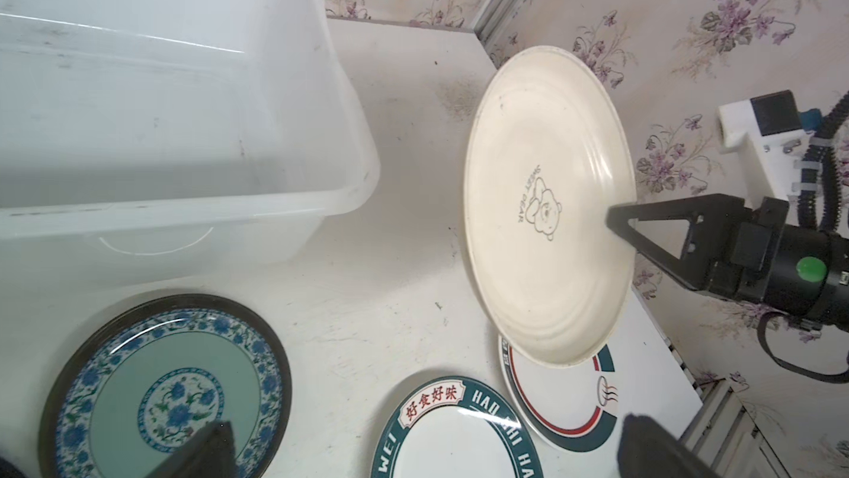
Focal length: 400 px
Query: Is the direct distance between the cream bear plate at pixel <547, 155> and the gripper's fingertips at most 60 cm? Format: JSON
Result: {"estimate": true}
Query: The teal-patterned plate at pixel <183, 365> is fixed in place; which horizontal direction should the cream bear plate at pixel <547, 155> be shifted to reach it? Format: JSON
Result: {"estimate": "left"}
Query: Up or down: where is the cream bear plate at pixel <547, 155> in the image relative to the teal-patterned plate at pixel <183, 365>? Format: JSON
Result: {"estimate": "up"}
